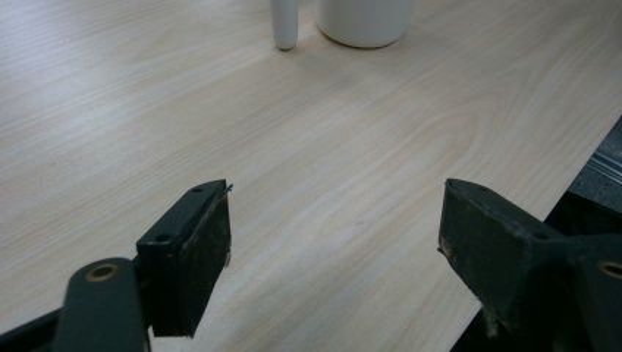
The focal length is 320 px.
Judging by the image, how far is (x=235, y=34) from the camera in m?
0.238

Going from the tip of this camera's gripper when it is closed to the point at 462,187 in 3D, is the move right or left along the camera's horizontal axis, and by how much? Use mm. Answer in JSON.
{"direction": "right", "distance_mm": 34}

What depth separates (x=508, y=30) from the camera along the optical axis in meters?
0.263

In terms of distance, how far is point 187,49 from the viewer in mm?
224

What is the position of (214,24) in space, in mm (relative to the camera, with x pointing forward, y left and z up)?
(246, 75, 118)

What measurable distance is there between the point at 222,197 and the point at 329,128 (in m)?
0.106

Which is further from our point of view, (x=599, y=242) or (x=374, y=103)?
(x=374, y=103)

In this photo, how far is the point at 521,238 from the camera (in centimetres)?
6.7

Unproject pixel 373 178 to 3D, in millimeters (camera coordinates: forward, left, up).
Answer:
(165, -32, -1)

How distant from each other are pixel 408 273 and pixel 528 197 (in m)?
0.082

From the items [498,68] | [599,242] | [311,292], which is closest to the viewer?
[599,242]

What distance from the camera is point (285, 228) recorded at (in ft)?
0.478

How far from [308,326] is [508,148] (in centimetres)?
14.9

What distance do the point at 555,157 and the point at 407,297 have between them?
0.417 feet

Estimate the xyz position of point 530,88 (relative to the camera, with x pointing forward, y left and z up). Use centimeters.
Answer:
(21.8, -15.1, 6.0)

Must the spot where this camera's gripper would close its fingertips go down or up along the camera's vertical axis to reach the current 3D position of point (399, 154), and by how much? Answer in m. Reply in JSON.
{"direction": "up", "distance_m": 0.019}

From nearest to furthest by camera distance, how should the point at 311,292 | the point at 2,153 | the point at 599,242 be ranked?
the point at 599,242
the point at 311,292
the point at 2,153

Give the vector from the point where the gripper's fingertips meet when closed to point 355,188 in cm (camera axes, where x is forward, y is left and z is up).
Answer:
(4.7, -1.3, 0.1)

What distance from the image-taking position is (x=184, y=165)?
0.164 m

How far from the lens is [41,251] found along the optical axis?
0.436ft

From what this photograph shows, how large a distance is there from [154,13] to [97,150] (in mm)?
142

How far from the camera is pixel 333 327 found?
12.2 cm

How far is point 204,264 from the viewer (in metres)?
0.079

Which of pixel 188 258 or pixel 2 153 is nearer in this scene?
pixel 188 258

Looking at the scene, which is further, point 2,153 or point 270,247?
point 2,153

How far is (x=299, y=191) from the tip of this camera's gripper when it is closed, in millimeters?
47

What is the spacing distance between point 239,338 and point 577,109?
24.3 centimetres
